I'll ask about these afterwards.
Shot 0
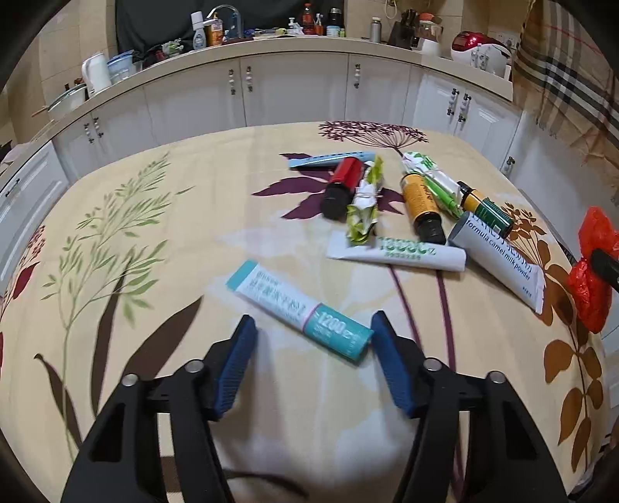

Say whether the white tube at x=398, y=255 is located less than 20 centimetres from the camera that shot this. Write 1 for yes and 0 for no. 1
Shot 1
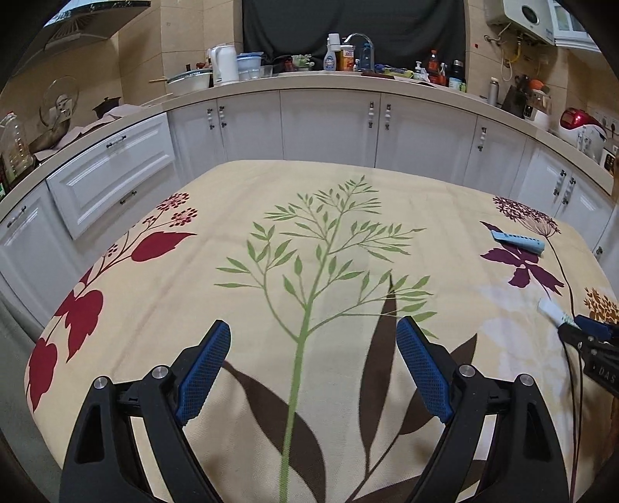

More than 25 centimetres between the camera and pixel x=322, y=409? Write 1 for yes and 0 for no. 0
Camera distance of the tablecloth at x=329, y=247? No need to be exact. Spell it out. twenty-two centimetres
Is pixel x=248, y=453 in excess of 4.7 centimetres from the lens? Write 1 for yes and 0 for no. 1
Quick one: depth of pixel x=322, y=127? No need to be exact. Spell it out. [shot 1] ninety-three centimetres
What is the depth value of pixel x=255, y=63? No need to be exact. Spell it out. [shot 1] one hundred five centimetres
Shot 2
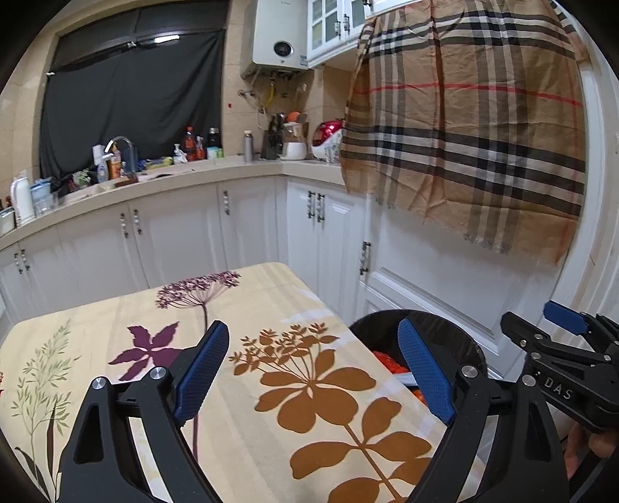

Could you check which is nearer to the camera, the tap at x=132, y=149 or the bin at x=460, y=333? the bin
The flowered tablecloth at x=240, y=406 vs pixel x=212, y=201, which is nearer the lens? the flowered tablecloth at x=240, y=406
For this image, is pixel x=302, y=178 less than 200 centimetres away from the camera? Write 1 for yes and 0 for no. 1
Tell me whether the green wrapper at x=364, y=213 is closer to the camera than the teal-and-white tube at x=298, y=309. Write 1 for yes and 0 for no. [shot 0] 0
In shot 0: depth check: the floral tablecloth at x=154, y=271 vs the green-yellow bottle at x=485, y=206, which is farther the green-yellow bottle
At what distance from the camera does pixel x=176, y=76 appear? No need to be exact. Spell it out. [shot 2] one hundred four centimetres
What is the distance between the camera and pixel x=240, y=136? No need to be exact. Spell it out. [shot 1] one hundred three centimetres
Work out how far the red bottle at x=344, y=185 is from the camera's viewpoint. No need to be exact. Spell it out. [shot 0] seventeen centimetres
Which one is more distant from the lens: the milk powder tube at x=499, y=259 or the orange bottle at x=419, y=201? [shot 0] the orange bottle
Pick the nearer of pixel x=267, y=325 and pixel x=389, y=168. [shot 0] pixel x=267, y=325
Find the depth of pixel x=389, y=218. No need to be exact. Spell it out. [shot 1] twenty-five centimetres
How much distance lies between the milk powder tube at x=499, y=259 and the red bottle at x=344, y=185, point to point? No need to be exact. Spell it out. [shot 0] thirteen centimetres
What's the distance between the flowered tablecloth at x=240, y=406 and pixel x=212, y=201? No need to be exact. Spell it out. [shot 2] ninety-nine centimetres
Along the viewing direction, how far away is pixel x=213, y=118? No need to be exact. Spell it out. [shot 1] ninety-seven centimetres
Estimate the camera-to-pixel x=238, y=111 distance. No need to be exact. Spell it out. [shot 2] one hundred thirty-four centimetres
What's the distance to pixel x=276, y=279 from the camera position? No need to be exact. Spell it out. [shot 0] fourteen centimetres
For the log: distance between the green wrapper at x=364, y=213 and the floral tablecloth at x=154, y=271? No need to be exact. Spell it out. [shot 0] fifteen centimetres
